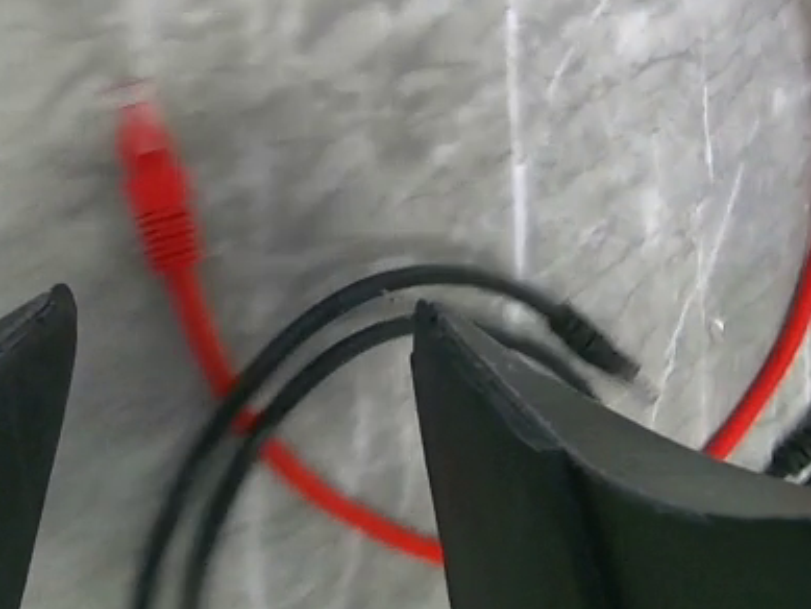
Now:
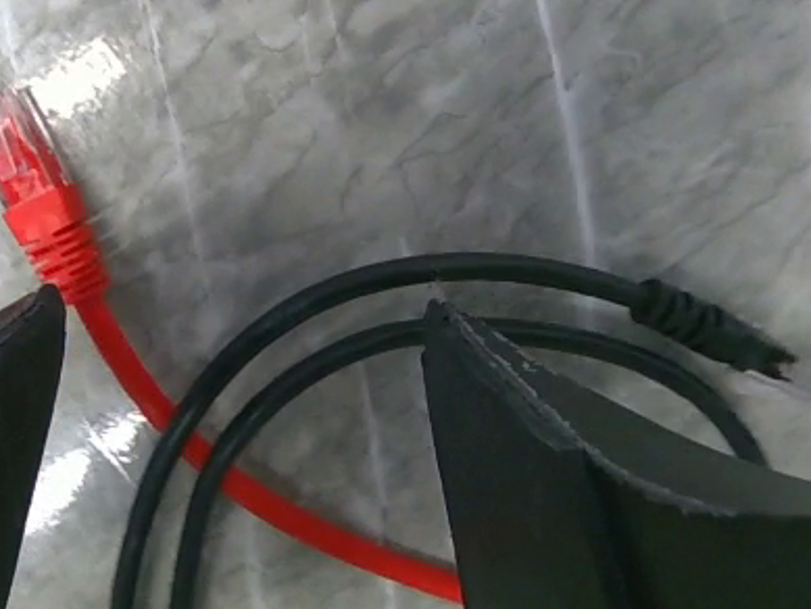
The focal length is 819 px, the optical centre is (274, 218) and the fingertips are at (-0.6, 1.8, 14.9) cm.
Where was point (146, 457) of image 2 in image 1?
[199, 422]
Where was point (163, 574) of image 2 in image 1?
[188, 536]
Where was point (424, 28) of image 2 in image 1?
[442, 101]
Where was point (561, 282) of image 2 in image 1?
[510, 298]
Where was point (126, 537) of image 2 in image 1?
[166, 500]
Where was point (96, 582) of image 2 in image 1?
[123, 541]
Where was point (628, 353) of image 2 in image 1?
[547, 355]
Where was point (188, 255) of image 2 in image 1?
[253, 245]
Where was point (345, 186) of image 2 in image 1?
[373, 208]
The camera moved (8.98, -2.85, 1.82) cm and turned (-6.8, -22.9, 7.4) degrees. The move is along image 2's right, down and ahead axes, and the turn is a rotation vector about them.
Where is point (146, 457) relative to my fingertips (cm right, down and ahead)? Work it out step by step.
In image 1: (199, 422)
Lens distortion: small
Corrected for the turn = (199, 422) rotated by (6.8, 22.9, -7.4) degrees = (554, 314)
Disparity in x = 554 - 146 = 408 px
Pixels from centre = 554 - 274 = 280 px
Depth = (focal length * move right - pixels from centre * move ahead) / disparity = (819 * 8.98 - 280 * 1.82) / 408 = (7354.62 - 509.6) / 408 = 6845.02 / 408 = 16.8 cm
Right of the camera = (x - centre x) * depth / focal length = (146 - 274) * 16.8 / 819 = -2.6 cm
Down from the camera = (y - centre y) * depth / focal length = (457 - 218) * 16.8 / 819 = 4.9 cm
From the fingertips = (right, down, depth) - fingertips = (-2.6, 4.9, 16.8) - (-0.6, 1.8, 14.9) = (-2.0, 3.1, 1.9) cm
Would closing now pinch that exact spot? no
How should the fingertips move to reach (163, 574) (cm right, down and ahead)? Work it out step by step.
In image 1: (188, 536)
Lens distortion: small
Corrected for the turn = (188, 536) rotated by (6.8, 22.9, -7.4) degrees = (556, 427)
Disparity in x = 556 - 163 = 393 px
Pixels from centre = 556 - 274 = 282 px
Depth = (focal length * move right - pixels from centre * move ahead) / disparity = (819 * 8.98 - 282 * 1.82) / 393 = (7354.62 - 513.24) / 393 = 6841.38 / 393 = 17.4 cm
Right of the camera = (x - centre x) * depth / focal length = (163 - 274) * 17.4 / 819 = -2.4 cm
Down from the camera = (y - centre y) * depth / focal length = (574 - 218) * 17.4 / 819 = 7.6 cm
From the fingertips = (right, down, depth) - fingertips = (-2.4, 7.6, 17.4) - (-0.6, 1.8, 14.9) = (-1.8, 5.8, 2.5) cm
Would closing now pinch that exact spot? no
